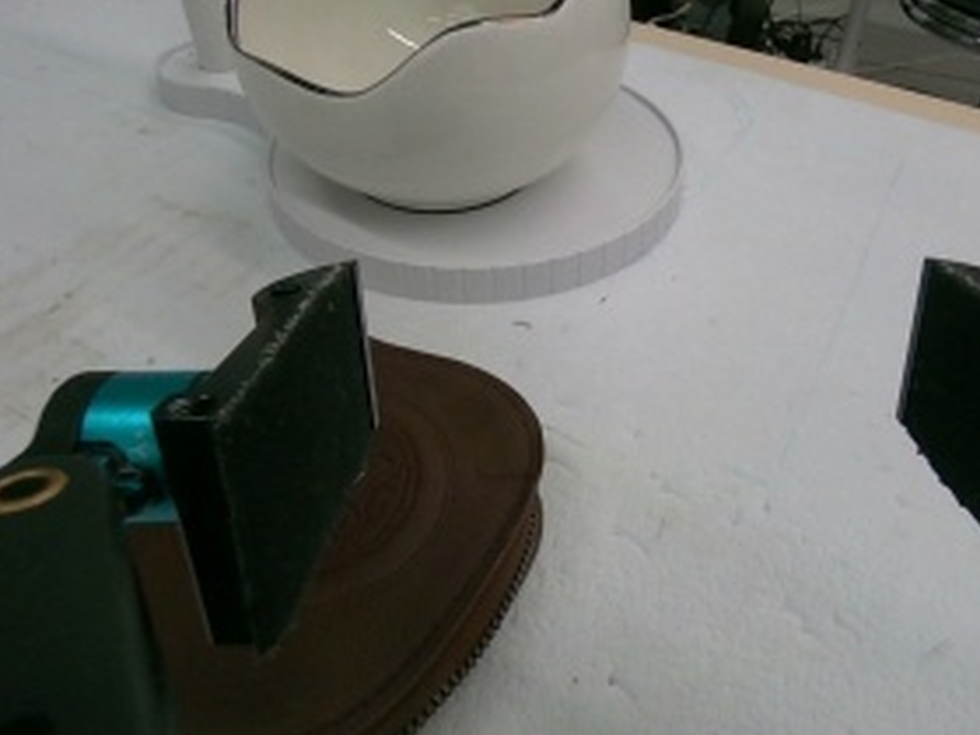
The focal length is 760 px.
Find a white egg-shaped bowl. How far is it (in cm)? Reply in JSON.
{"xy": [432, 43], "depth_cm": 20.4}
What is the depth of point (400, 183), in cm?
24.2
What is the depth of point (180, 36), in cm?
40.8
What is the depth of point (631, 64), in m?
0.401
